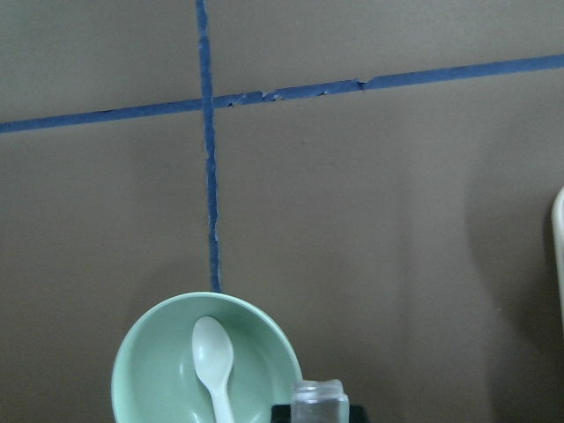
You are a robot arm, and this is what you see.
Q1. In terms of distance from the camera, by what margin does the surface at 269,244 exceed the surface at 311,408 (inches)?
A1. around 7.0 inches

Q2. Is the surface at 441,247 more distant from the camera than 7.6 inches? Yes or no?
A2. yes

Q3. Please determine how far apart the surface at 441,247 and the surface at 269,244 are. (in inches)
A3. around 5.2 inches

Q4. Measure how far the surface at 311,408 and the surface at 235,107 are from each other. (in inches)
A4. around 10.0 inches

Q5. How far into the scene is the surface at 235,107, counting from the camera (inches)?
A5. around 13.5 inches

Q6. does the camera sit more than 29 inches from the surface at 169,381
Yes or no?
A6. no

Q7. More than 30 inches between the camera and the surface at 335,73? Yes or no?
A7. no

